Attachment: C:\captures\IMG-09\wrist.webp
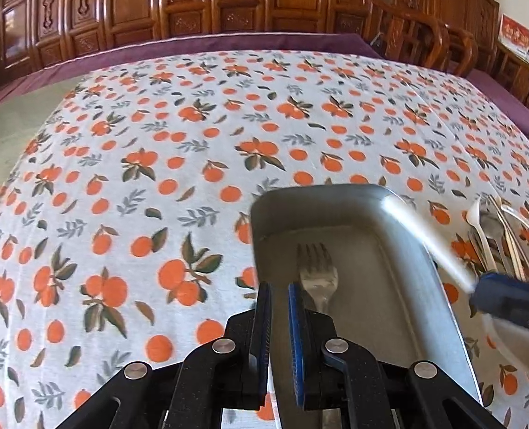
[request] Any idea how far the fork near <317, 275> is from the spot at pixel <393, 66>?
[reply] 59.9 cm
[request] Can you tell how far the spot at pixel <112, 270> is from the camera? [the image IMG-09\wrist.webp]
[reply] 22.0 cm
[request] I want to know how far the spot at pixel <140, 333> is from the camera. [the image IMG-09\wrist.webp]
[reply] 18.8 cm
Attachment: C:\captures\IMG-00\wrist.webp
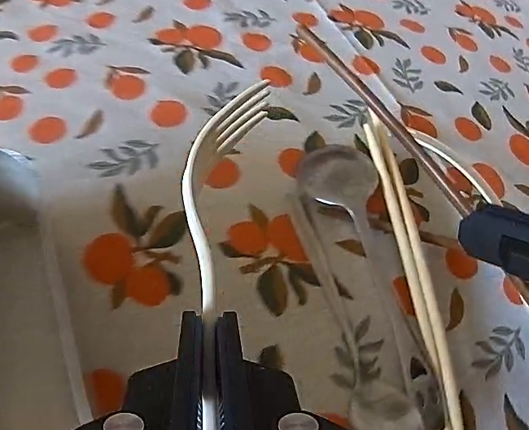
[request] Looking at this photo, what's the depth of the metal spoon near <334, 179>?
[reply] 27.2 cm
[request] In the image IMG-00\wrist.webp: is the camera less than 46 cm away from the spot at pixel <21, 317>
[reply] yes
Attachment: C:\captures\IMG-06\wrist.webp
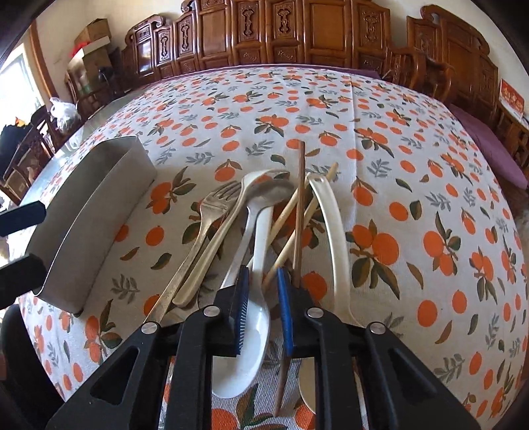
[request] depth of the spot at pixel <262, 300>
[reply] 11.1 cm
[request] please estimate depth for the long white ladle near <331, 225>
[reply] 12.0 cm
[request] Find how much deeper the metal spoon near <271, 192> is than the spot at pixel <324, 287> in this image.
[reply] 3.4 cm
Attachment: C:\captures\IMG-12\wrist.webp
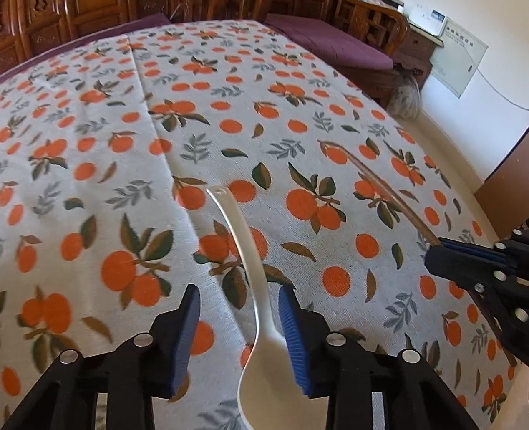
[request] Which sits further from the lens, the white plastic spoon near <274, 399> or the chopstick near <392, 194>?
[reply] the chopstick
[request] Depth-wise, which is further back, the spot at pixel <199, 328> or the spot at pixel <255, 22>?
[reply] the spot at pixel <255, 22>
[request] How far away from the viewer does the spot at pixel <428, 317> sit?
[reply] 15.9 cm
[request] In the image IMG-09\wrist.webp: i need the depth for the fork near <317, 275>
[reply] 20.3 cm
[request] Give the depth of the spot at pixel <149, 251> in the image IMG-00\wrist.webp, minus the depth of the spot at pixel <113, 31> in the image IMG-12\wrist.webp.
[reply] -42.4 cm
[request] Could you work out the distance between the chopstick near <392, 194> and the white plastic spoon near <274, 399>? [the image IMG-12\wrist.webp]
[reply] 19.9 cm
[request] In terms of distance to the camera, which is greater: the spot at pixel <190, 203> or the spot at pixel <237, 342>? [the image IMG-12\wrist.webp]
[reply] the spot at pixel <190, 203>
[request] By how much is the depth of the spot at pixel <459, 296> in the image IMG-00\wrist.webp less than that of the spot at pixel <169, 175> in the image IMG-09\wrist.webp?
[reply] 5.0 cm
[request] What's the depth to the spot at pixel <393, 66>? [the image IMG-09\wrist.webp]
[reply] 56.2 cm
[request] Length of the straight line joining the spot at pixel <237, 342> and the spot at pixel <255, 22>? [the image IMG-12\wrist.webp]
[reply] 62.9 cm
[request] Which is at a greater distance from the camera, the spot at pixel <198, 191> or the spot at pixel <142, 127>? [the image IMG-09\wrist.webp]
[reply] the spot at pixel <142, 127>
